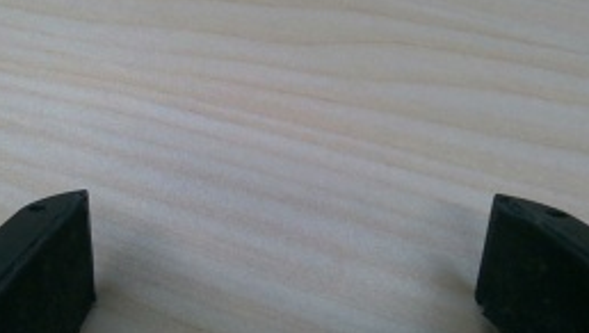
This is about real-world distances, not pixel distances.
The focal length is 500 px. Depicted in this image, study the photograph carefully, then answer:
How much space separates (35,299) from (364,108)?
0.09 m

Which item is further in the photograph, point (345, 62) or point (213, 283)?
point (345, 62)

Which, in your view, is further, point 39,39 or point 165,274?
point 39,39

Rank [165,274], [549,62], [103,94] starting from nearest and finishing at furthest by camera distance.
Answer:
[165,274] < [103,94] < [549,62]

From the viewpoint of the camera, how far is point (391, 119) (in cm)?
12.8

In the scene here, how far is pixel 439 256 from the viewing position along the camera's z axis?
0.360 feet

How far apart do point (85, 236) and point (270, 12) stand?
0.09 metres

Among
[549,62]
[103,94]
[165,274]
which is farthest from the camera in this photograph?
[549,62]

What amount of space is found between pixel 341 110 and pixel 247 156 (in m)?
0.03

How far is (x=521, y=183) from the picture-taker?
0.400 feet

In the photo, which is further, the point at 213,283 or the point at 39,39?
the point at 39,39

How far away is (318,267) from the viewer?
105mm

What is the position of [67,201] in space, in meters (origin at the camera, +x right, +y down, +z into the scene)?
(-0.037, 0.006, 0.077)

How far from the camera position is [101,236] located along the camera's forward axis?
10.4 cm

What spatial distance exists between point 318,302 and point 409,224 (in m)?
0.03

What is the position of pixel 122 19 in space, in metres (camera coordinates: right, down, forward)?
(-0.049, -0.042, 0.138)

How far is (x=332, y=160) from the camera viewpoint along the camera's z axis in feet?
0.39

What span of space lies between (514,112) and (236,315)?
8.7cm

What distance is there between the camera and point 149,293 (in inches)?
3.88

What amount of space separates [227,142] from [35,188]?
0.150 ft

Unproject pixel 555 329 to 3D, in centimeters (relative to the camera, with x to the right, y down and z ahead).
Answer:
(3.7, 2.3, 7.5)

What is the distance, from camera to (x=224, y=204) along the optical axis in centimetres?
11.1

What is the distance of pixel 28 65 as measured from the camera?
12.6cm
